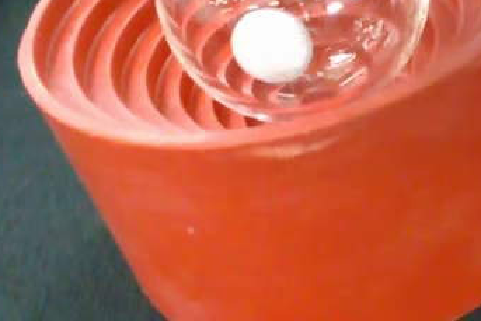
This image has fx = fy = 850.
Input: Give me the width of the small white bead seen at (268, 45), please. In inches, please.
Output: Approximately 0.5 in
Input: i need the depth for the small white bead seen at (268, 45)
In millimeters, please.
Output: Approximately 138 mm
